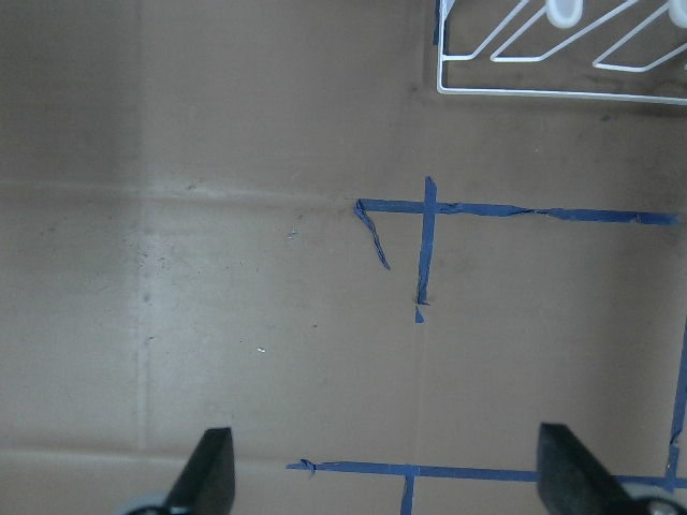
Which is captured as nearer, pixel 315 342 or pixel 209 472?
pixel 209 472

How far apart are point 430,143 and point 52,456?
1.472 ft

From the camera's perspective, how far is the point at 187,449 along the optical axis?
1.508ft

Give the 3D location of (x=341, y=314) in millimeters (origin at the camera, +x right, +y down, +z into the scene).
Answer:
(-3, 51, 443)

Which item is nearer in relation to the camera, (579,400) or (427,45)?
(427,45)

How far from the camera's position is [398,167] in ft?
1.41

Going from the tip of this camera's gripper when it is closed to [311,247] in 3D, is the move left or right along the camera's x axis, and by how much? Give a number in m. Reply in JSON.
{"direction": "left", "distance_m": 0.041}

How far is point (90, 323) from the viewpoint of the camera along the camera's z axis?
0.45m

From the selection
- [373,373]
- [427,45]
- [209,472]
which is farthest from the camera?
[373,373]

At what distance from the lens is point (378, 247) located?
0.43 meters

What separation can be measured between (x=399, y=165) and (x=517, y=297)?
156mm

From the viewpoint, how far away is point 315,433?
456 mm

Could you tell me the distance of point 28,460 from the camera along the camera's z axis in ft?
1.52

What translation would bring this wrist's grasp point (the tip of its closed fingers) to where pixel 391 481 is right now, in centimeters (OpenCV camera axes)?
(3.0, 14.9, 30.0)

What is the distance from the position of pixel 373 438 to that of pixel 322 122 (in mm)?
285

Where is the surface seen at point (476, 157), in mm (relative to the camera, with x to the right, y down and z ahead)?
(111, -86, 426)

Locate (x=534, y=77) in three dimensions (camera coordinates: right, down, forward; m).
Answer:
(0.157, -0.150, 0.417)

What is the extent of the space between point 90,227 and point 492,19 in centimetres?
38.6

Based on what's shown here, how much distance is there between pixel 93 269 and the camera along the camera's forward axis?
0.44 metres

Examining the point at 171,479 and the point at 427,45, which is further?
the point at 171,479

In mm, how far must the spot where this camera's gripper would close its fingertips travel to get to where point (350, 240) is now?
285

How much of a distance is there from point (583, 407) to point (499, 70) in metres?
0.31

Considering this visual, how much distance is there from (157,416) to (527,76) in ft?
1.45

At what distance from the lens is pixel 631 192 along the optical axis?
0.43 m

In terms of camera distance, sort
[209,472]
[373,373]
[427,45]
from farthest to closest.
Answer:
[373,373], [427,45], [209,472]

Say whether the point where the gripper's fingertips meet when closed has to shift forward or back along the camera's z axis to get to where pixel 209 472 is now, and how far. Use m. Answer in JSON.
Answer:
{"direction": "back", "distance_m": 0.038}

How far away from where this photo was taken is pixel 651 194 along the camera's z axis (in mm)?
428
